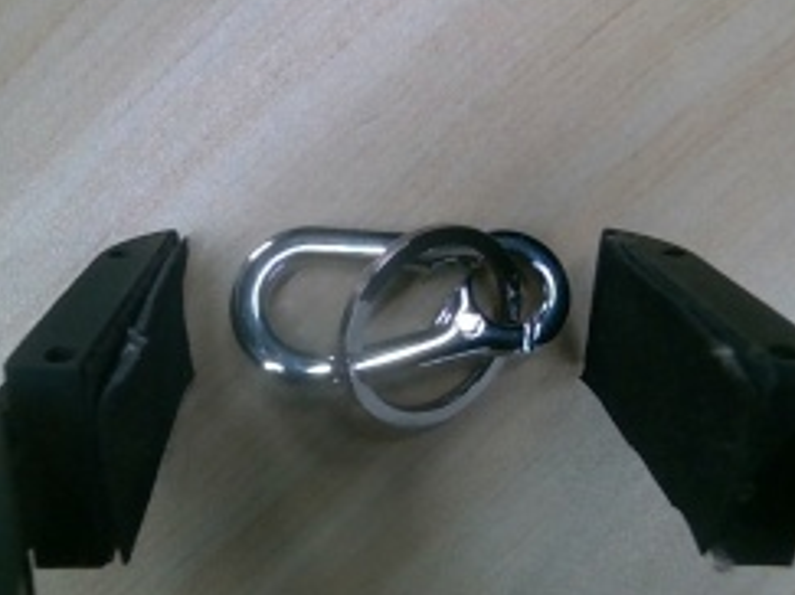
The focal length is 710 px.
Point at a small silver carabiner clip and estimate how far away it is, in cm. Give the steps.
Position in the image: (466, 335)
Opposite edges: (237, 326), (557, 326)
Span in pixels = 557 - 237 = 320 px
Real span: about 4.5 cm
Depth = focal length * real span / span in pixels = 710 * 4.5 / 320 = 10.0 cm
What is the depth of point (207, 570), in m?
0.106
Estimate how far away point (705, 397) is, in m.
0.071
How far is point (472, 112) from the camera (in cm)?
11.2
